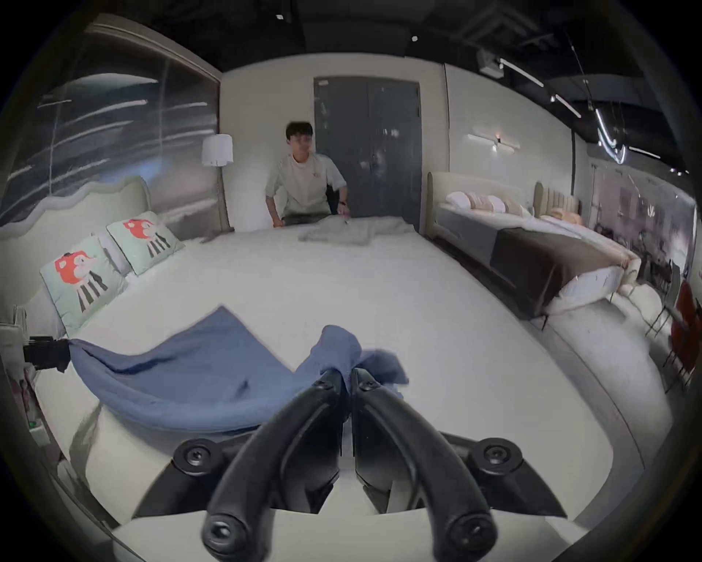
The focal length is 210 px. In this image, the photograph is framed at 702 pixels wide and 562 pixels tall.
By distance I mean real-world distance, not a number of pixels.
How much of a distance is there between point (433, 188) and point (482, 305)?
2.518 meters

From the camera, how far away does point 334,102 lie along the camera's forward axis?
203.2 cm

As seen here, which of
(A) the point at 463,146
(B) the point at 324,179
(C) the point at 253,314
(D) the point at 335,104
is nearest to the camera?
(C) the point at 253,314

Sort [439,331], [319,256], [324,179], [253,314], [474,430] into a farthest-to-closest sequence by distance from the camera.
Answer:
1. [324,179]
2. [319,256]
3. [253,314]
4. [439,331]
5. [474,430]

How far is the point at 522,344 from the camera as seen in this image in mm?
318

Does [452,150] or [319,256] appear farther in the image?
[452,150]

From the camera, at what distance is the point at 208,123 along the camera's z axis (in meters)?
1.743

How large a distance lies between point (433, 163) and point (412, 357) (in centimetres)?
300.4

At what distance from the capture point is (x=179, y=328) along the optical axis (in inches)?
15.02

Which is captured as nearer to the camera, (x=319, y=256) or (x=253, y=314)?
(x=253, y=314)

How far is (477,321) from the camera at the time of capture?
1.295 feet

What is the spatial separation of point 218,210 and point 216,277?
7.556 ft

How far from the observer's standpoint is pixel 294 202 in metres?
1.459

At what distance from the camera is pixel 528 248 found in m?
1.057

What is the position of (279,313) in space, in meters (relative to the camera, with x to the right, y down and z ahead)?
(-0.160, 0.069, 0.446)

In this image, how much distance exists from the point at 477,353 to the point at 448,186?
276.3 centimetres

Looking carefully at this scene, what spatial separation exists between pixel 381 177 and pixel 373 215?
54.8cm

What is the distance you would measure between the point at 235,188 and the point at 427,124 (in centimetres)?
279.5

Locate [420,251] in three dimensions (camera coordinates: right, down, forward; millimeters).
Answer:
(274, -120, 783)

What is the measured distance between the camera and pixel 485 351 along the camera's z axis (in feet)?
1.048

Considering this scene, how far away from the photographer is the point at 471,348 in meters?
0.330

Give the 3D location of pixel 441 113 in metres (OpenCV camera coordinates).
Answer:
(1.282, -2.394, 2.123)

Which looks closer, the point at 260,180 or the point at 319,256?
the point at 319,256
